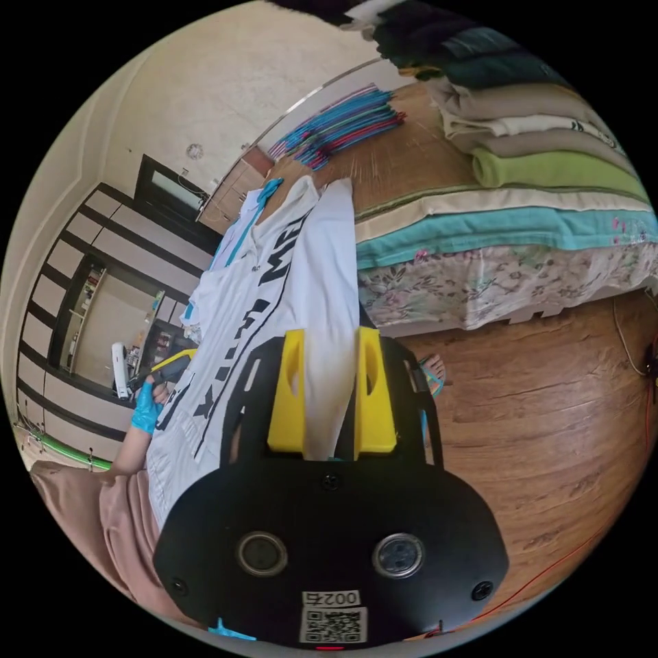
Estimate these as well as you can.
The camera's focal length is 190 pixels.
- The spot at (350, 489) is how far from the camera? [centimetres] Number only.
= 4.2
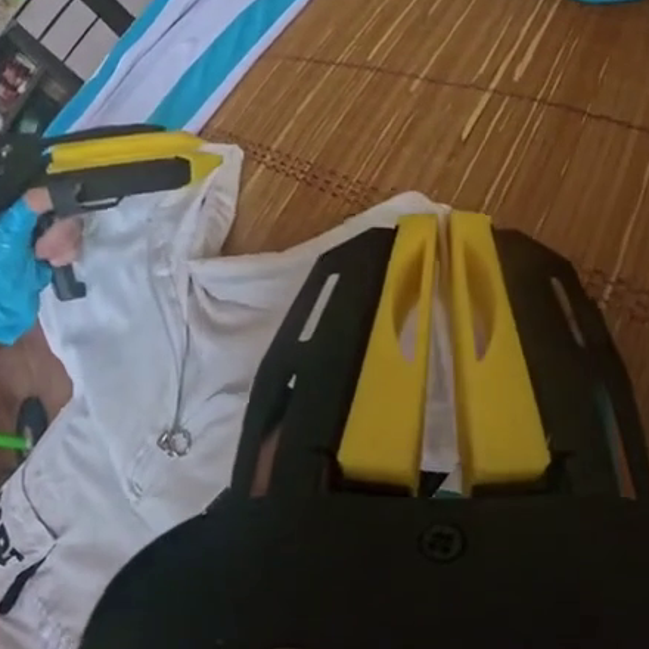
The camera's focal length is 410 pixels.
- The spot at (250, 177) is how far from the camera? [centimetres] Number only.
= 39.1
